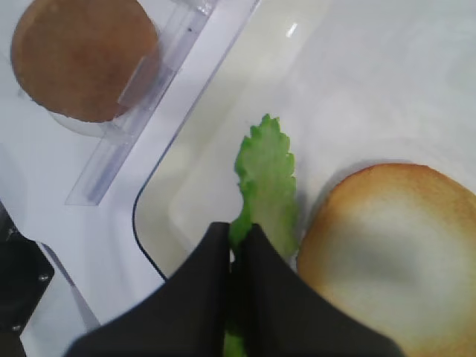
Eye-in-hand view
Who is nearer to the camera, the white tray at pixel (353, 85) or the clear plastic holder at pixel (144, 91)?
white tray
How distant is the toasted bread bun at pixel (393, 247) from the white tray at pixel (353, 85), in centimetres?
9.0
